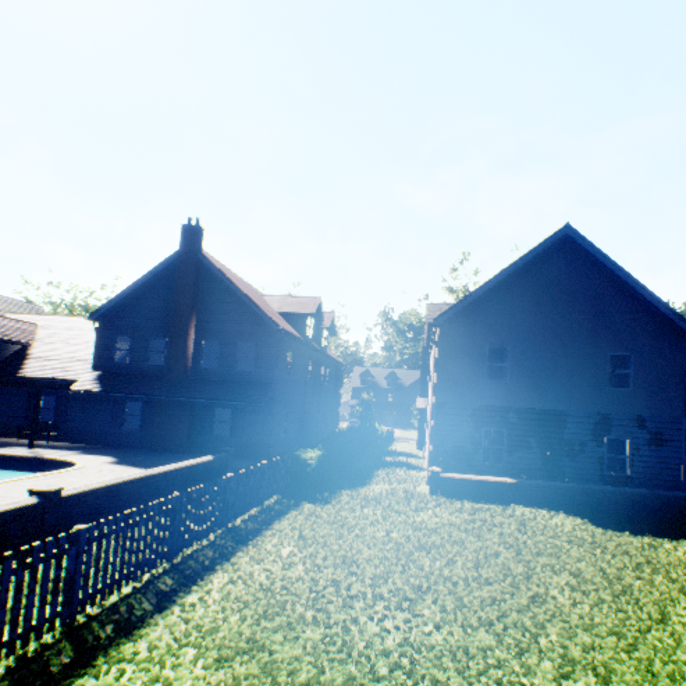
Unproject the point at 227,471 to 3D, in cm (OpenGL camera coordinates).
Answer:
(-465, -527, -1824)

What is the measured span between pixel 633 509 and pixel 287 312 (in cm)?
2268

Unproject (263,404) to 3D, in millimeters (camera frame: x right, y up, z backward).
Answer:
(-3891, -3135, -22436)

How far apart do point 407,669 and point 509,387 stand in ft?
48.6

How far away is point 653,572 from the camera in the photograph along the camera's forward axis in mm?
8731

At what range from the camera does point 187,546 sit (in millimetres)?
9041

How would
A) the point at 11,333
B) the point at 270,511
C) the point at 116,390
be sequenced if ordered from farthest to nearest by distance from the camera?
the point at 11,333 > the point at 116,390 > the point at 270,511

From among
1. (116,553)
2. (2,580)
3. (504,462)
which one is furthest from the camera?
(504,462)

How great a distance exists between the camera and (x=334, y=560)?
8870 mm

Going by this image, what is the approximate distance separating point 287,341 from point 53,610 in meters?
20.4

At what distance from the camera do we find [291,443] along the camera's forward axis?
27.6 meters

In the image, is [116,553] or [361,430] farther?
[361,430]

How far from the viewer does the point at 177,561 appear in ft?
28.1

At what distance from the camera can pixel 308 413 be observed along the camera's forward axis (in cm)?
3131

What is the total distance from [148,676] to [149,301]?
2310cm

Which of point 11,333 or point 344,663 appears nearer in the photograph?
point 344,663

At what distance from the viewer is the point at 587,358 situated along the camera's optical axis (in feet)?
59.0

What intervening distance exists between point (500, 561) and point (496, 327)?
11598 mm

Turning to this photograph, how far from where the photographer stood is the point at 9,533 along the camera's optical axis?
8.78m

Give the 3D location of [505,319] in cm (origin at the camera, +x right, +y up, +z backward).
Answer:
(706, 97, -1881)

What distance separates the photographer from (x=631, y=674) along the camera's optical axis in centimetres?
513

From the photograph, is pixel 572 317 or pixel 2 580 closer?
pixel 2 580

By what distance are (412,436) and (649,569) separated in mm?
61508
